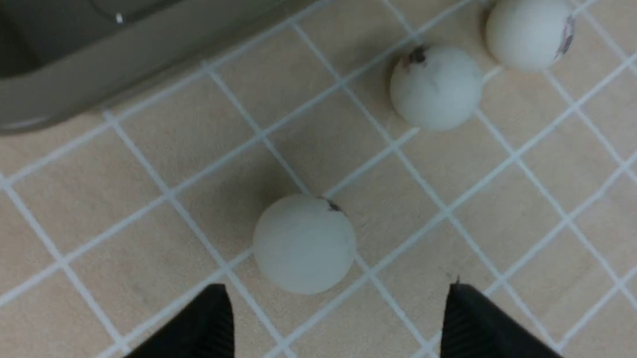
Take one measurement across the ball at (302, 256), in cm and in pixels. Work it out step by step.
Actual size ~ 3.7 cm
Edge pixels: (296, 292), (313, 197)
Apparent size = sqrt((313 - 296)**2 + (292 - 197)**2) = 97 px
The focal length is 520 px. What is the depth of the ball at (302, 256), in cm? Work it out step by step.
Distance from the camera = focal length * actual size / apparent size = 520 * 3.7 / 97 = 19.8 cm
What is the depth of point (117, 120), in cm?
21.8
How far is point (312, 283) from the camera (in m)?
0.192
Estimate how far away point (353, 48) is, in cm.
25.9
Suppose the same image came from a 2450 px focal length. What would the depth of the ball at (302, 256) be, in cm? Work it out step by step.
Distance from the camera = focal length * actual size / apparent size = 2450 * 3.7 / 97 = 93.5 cm
